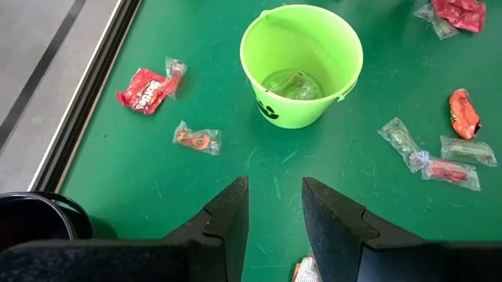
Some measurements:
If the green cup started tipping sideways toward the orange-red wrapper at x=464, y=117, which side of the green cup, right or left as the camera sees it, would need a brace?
right

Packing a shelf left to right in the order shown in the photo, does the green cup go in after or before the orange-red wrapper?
before

